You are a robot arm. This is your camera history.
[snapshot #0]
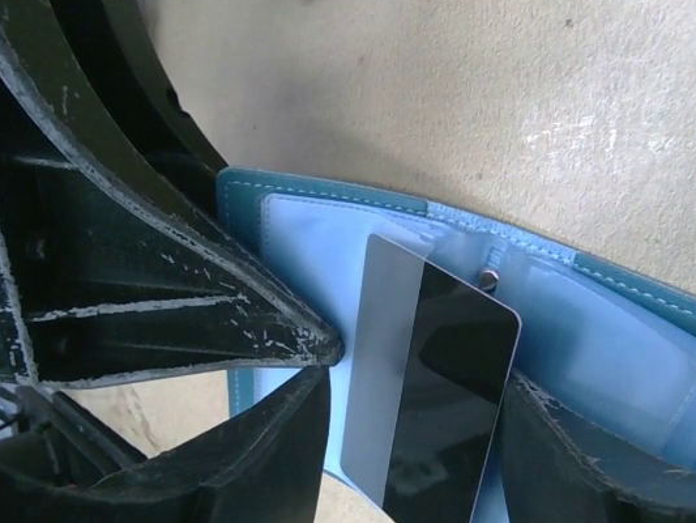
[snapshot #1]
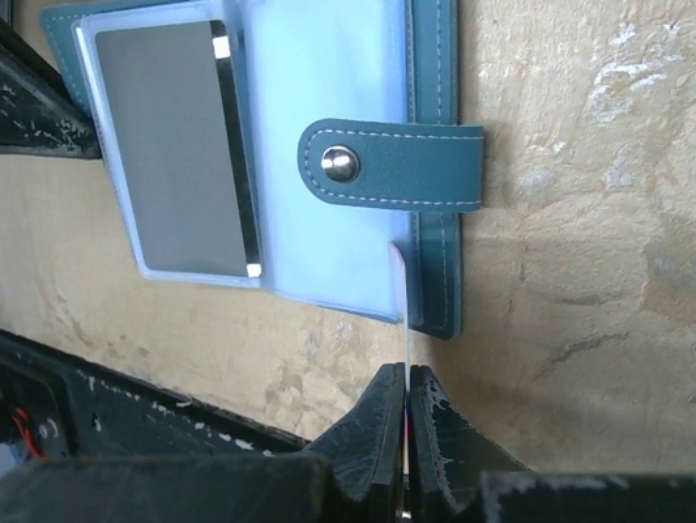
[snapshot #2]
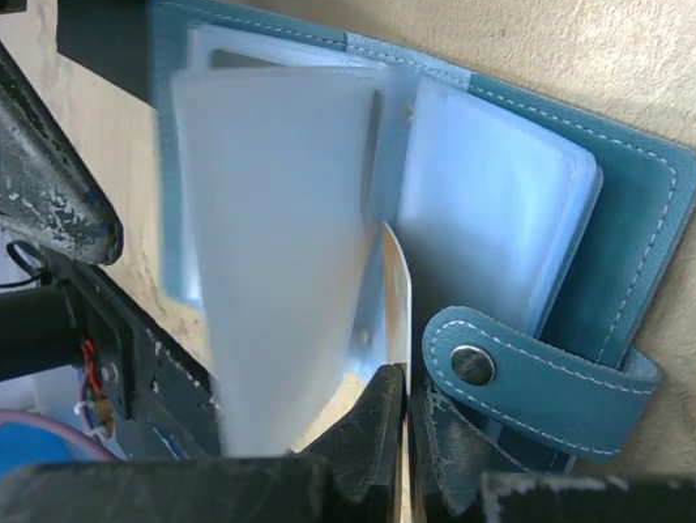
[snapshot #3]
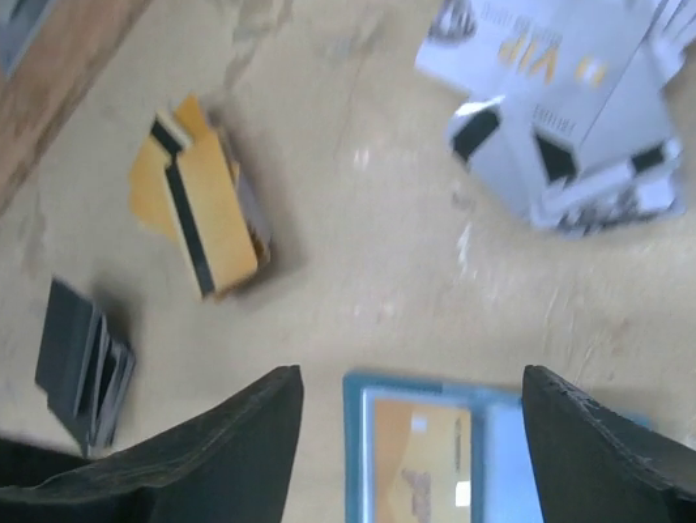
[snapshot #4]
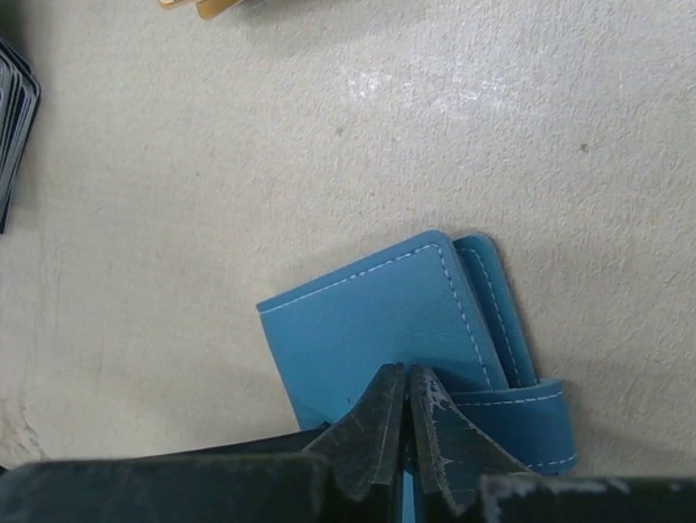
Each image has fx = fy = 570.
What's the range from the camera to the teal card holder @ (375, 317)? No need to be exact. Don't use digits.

Sixteen centimetres.

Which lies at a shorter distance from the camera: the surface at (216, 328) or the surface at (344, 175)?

The surface at (344, 175).

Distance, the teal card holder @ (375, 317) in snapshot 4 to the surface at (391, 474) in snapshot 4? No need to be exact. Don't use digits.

Eight centimetres.

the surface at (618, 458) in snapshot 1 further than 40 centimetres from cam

No.

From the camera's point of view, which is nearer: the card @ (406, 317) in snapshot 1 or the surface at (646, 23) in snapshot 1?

The surface at (646, 23) in snapshot 1.

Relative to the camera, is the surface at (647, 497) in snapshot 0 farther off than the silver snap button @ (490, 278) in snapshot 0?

No.

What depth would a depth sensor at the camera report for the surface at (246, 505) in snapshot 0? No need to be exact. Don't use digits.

Eight centimetres.

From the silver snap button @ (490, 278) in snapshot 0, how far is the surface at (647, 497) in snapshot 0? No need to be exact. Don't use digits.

Nine centimetres.

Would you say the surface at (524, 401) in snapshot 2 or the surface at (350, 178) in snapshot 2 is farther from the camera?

The surface at (350, 178) in snapshot 2.

